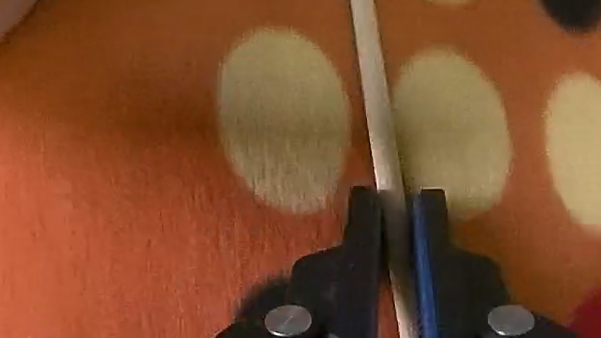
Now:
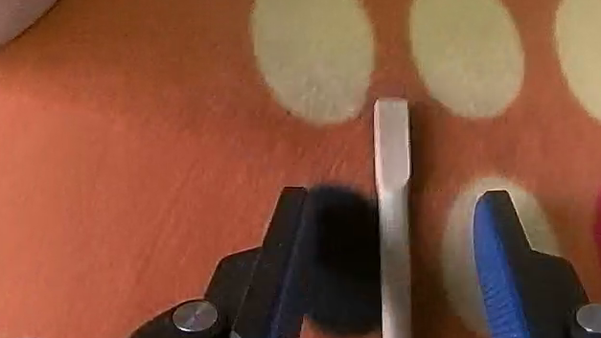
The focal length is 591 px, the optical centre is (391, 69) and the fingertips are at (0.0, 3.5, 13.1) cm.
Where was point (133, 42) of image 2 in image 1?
[87, 93]
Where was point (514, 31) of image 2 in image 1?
[503, 120]
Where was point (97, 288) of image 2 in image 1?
out of view
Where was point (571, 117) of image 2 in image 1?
[555, 220]
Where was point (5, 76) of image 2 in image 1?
out of view
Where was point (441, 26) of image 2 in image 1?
[425, 109]
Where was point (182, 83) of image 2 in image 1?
[137, 145]
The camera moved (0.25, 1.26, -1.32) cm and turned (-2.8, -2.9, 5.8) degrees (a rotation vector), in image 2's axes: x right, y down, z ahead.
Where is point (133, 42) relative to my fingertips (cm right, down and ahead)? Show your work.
In image 1: (87, 93)
Lens distortion: too large to triangulate
Estimated depth ~ 13.7 cm
Right of the camera ~ -6.4 cm
Down from the camera ~ -0.7 cm
From the fingertips = (right, down, depth) - fingertips = (-6.4, -0.7, 13.7) - (0.0, 3.5, 13.1) = (-6.4, -4.2, 0.6) cm
Between the fingers? no
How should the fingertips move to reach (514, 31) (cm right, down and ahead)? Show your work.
In image 1: (503, 120)
Lens distortion: small
Corrected for the turn = (503, 120) rotated by (2.8, 2.9, -5.8) degrees = (537, 78)
Disparity in y = 78 - 31 = 47 px
Pixels from centre = 78 - 69 = 9 px
Depth = (focal length * move down - pixels from centre * move ahead) / disparity = (591 * 1.26 - 9 * (-1.32)) / 47 = (744.66 - (-11.88)) / 47 = 756.54 / 47 = 16.1 cm
Right of the camera = (x - centre x) * depth / focal length = (514 - 391) * 16.1 / 591 = 3.4 cm
Down from the camera = (y - centre y) * depth / focal length = (31 - 69) * 16.1 / 591 = -1.0 cm
From the fingertips = (right, down, depth) - fingertips = (3.4, -1.0, 16.1) - (0.0, 3.5, 13.1) = (3.4, -4.5, 3.0) cm
Between the fingers? no
